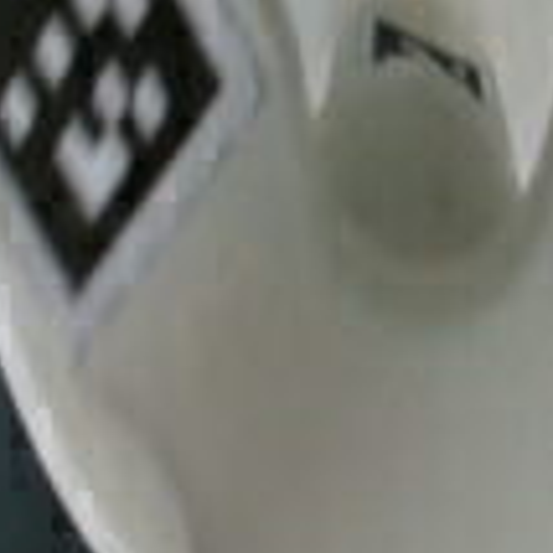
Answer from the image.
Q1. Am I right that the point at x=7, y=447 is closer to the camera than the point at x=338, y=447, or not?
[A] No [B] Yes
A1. A

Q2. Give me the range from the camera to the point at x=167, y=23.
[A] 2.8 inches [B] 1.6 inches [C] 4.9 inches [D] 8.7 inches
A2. A

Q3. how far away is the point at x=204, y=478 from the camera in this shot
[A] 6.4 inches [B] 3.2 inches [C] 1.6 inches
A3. B

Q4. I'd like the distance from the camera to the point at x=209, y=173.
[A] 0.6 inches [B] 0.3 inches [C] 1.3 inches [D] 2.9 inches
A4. D

